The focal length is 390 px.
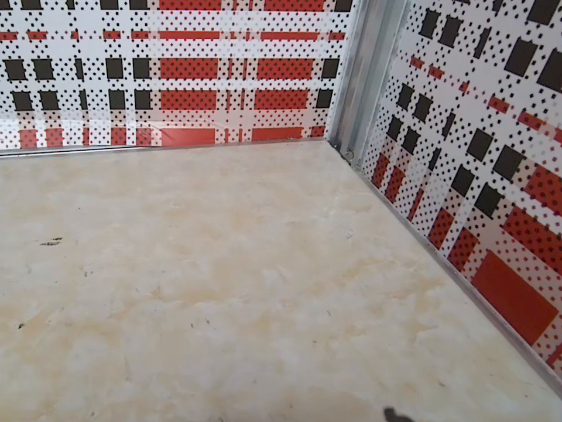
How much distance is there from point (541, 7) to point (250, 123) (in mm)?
268

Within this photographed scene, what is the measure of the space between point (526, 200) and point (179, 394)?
29.1 centimetres

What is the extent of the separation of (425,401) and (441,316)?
7.0cm

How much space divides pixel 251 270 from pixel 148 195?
0.143 metres

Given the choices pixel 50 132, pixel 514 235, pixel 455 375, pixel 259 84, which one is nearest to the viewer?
pixel 455 375

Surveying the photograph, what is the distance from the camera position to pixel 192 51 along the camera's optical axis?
0.428 metres

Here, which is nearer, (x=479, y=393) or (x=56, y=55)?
(x=479, y=393)

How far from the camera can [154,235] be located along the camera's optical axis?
327 millimetres

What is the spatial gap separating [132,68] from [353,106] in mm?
260

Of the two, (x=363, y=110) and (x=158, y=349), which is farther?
(x=363, y=110)

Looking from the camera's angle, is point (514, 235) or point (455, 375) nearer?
point (455, 375)

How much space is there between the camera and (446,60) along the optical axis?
1.351 feet

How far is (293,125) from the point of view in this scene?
1.690ft

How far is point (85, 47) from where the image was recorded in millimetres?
384

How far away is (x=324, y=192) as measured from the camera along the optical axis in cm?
42.1

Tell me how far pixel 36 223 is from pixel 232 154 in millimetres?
238

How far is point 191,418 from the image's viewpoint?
204mm

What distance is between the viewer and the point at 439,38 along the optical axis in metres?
0.417

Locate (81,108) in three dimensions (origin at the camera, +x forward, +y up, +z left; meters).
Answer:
(0.409, 0.110, 0.224)

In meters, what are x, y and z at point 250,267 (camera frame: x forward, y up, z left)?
(0.312, -0.042, 0.027)

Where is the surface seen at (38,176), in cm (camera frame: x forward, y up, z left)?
(38.5, 3.7, 26.5)

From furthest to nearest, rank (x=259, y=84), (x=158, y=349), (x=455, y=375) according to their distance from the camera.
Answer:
1. (x=259, y=84)
2. (x=455, y=375)
3. (x=158, y=349)

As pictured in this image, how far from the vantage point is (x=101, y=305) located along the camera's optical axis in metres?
0.255
